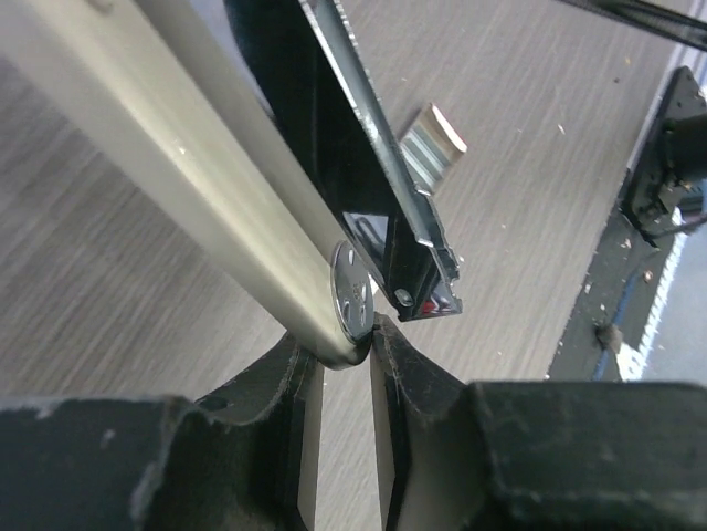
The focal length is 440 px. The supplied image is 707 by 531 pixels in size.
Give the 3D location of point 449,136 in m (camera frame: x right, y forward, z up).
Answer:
(0.061, 0.278, 0.084)

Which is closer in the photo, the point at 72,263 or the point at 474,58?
the point at 72,263

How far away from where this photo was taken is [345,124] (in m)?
0.09

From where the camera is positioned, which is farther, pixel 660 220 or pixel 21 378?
pixel 660 220

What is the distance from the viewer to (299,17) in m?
0.07

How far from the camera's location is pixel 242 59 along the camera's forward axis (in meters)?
0.07

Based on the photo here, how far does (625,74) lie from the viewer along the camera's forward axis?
0.41m

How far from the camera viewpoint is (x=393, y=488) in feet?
0.23

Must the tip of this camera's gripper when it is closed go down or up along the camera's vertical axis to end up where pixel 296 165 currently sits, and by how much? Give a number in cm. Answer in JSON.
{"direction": "up", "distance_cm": 4.0}

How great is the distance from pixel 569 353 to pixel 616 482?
370 mm

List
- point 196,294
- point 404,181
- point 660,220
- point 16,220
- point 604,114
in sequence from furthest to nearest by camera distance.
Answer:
point 660,220, point 604,114, point 196,294, point 16,220, point 404,181

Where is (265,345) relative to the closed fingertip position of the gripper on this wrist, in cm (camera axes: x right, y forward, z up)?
(-4.3, 7.5, -2.2)

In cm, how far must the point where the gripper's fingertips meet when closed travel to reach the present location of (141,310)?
10.3

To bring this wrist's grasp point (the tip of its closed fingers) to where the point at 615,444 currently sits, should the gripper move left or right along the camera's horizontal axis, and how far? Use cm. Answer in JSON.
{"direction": "right", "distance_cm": 2.3}

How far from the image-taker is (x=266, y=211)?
3.33 inches

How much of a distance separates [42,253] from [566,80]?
1.282ft

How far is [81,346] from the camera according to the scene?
0.598 ft

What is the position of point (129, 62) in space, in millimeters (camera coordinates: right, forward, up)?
(-32, 60, 29)

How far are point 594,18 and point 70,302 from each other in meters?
0.46

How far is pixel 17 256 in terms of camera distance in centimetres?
17.1

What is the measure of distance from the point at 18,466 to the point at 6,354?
0.592ft

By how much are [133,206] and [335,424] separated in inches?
6.08

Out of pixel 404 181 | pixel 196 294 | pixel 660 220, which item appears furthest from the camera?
pixel 660 220

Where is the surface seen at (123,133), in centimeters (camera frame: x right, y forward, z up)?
(-3.3, 6.1, 1.9)

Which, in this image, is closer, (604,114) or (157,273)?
(157,273)

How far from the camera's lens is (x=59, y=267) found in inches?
7.03
